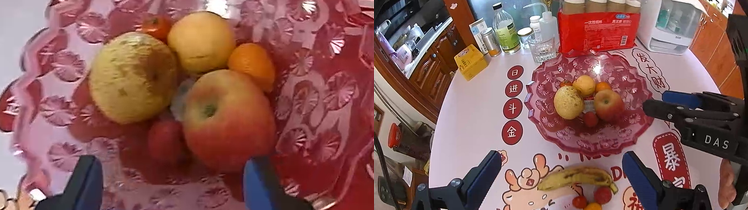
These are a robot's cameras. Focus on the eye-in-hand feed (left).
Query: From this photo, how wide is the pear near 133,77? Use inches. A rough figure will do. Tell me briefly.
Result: Side to side, the width of the pear near 133,77 is about 3 in.
